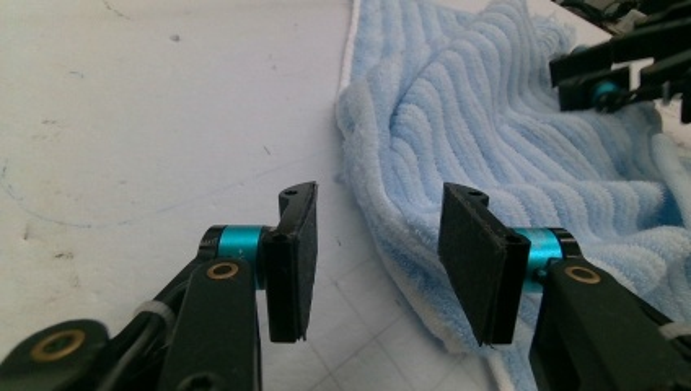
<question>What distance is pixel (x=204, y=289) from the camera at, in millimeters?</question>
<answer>63 mm</answer>
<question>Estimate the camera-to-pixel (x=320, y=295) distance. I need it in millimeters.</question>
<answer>126 mm</answer>
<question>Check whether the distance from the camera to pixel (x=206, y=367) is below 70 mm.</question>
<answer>Yep</answer>
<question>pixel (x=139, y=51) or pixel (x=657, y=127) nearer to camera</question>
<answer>Pixel (x=139, y=51)</answer>
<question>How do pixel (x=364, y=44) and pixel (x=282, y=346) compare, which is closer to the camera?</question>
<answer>Pixel (x=282, y=346)</answer>
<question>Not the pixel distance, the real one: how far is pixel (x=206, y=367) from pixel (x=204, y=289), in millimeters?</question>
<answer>18 mm</answer>
